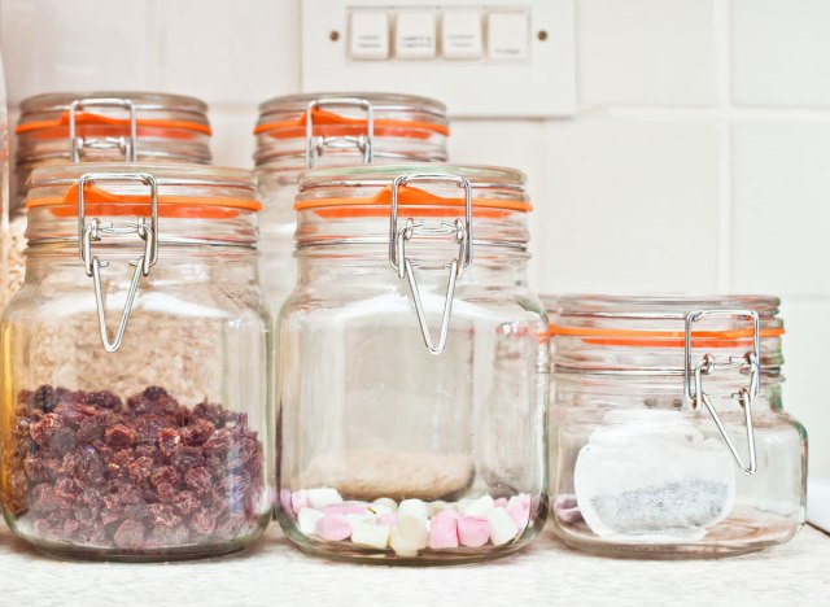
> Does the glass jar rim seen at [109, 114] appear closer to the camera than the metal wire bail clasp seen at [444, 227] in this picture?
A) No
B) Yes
A) No
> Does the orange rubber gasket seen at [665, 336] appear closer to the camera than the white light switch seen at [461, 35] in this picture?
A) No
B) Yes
B) Yes
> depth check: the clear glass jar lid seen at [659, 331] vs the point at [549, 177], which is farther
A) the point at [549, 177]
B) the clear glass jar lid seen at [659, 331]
A) the point at [549, 177]
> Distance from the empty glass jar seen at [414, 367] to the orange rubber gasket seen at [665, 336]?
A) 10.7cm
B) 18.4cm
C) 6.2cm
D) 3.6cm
A) 10.7cm
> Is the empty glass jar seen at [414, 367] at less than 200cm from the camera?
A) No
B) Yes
B) Yes
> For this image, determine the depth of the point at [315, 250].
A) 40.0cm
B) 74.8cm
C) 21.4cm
B) 74.8cm
